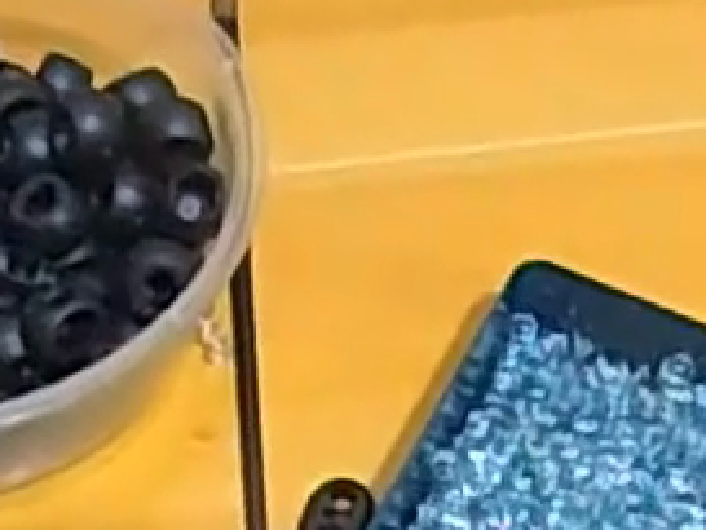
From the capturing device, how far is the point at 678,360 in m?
0.383

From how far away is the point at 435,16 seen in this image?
48.5 centimetres

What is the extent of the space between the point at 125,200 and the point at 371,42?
11.7 cm

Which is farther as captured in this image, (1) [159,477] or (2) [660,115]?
(2) [660,115]

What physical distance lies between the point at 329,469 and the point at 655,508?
0.073 metres

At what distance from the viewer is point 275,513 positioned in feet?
1.221

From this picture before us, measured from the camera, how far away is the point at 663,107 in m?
0.463

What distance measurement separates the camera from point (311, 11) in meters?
0.476

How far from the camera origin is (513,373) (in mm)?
382

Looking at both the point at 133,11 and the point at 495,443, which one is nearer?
the point at 495,443

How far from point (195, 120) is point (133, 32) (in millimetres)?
71

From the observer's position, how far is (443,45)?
47.8 centimetres

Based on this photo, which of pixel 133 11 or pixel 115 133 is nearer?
pixel 115 133

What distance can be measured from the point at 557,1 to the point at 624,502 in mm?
180

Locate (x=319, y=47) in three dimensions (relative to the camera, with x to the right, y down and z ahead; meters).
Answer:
(-0.009, -0.059, 0.469)

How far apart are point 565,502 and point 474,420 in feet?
0.091

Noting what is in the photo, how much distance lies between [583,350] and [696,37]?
0.134m

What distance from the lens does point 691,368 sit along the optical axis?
1.250 feet

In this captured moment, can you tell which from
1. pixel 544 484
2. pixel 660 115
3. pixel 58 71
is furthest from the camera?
pixel 660 115

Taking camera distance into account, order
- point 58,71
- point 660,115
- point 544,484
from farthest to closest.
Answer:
point 660,115 → point 58,71 → point 544,484

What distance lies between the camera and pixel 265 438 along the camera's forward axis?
0.385 meters

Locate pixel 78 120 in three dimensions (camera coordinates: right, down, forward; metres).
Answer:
(-0.059, -0.031, 0.375)

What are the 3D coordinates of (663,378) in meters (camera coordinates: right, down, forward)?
(0.069, 0.025, 0.380)
